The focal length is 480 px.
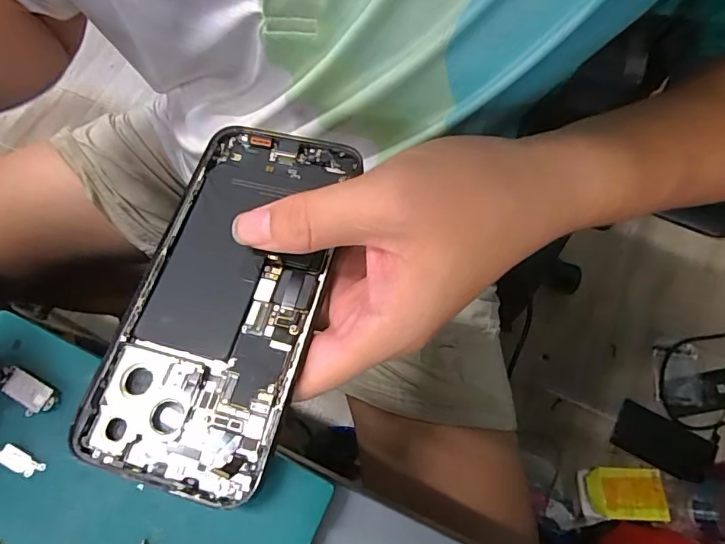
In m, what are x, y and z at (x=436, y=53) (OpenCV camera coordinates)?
(0.034, -0.103, 0.224)

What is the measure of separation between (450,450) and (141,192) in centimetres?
41.3

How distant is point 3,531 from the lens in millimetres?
177

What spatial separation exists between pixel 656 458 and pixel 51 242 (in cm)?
100.9

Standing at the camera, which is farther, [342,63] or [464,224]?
[342,63]

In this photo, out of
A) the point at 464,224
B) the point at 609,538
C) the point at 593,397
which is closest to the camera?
the point at 464,224

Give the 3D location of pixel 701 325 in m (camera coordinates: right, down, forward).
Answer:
(0.658, 0.103, 0.933)

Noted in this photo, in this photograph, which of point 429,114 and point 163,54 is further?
point 163,54

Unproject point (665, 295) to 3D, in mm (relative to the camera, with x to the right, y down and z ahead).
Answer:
(603, 46, 956)

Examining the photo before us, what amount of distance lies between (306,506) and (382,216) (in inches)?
4.40

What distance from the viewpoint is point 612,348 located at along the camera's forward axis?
36.80 inches

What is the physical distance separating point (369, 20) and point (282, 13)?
0.044m

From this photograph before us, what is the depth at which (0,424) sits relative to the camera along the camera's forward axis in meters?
0.191

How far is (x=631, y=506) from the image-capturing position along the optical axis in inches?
29.12

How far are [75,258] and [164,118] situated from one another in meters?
0.258

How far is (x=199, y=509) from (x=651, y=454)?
2.942 feet

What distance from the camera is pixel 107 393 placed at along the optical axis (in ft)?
0.621

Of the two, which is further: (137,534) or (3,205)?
(3,205)

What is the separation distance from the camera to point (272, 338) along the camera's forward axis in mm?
190

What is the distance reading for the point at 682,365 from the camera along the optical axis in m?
0.908

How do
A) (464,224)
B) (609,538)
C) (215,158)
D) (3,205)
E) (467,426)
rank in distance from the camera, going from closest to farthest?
1. (464,224)
2. (215,158)
3. (467,426)
4. (3,205)
5. (609,538)

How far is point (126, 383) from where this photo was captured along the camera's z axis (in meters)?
0.193

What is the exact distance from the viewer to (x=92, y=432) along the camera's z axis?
0.183m
